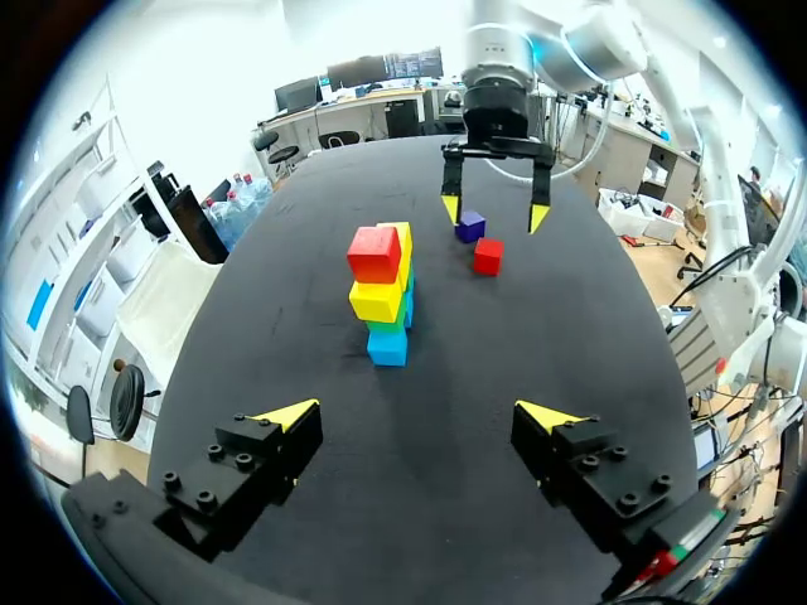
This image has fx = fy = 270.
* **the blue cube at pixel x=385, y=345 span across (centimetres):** 3.5
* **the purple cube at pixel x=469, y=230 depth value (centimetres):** 32.8
